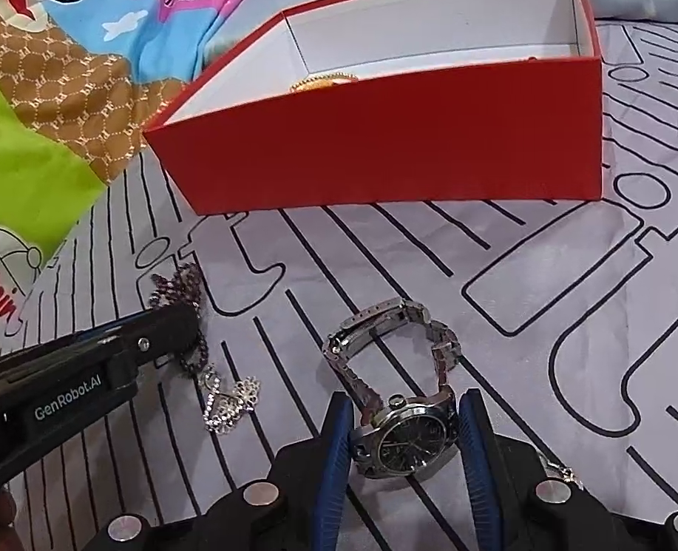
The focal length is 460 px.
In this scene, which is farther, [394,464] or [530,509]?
[394,464]

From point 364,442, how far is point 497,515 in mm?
52

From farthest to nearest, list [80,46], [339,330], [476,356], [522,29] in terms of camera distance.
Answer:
1. [80,46]
2. [522,29]
3. [339,330]
4. [476,356]

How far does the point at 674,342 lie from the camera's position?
0.118 m

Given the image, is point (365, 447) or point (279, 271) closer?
point (365, 447)

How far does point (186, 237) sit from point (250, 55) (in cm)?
14.5

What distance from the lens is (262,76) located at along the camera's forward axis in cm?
32.0

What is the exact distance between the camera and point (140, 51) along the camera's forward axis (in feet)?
1.602

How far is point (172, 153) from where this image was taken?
23.5 cm

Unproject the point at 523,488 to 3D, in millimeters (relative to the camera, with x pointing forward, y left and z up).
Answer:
(72, -32, -39)

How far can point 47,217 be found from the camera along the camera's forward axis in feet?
1.156

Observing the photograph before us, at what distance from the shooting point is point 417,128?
6.82 inches

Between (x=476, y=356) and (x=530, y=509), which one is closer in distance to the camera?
(x=530, y=509)

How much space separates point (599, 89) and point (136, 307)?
0.800ft

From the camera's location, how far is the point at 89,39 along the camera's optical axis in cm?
46.0

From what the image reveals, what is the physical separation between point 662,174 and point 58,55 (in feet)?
1.875

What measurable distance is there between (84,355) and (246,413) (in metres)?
0.071

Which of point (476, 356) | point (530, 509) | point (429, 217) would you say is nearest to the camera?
point (530, 509)

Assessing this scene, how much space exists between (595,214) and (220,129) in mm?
173

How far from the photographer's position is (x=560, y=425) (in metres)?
0.120

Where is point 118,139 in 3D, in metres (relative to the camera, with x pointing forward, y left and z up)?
(0.470, 0.258, 0.155)

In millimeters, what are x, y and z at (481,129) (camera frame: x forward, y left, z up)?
(163, -53, 56)

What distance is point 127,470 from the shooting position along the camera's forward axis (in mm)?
171
